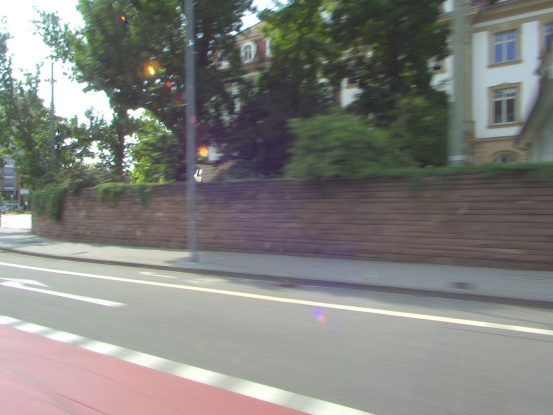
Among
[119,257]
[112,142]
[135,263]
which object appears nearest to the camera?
[135,263]

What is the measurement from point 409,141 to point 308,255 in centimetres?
468

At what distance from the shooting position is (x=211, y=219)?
13403 mm

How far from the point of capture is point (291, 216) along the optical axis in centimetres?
1188

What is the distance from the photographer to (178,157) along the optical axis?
55.5 ft

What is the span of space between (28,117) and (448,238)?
1118 inches

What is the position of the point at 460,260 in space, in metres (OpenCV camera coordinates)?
(4.61, 1.28, 9.79)

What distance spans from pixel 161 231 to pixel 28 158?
19980mm

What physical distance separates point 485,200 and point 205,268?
283 inches

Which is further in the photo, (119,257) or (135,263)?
(119,257)

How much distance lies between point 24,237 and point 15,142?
34.8ft

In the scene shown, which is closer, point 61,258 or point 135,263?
point 135,263

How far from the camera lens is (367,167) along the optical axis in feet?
36.9

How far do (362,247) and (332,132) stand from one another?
3740mm

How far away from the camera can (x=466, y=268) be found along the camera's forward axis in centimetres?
956

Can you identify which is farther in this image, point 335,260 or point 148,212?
point 148,212

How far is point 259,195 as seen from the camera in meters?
12.5

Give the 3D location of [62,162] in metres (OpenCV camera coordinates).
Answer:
(-16.46, -3.35, 28.24)

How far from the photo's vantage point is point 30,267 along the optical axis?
10357 millimetres

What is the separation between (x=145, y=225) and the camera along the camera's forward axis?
14.9 metres

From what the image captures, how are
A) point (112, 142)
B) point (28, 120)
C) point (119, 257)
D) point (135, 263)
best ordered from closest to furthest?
1. point (135, 263)
2. point (119, 257)
3. point (28, 120)
4. point (112, 142)

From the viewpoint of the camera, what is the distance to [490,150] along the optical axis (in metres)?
28.9

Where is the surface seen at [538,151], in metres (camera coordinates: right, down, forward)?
(10.77, -2.21, 16.28)
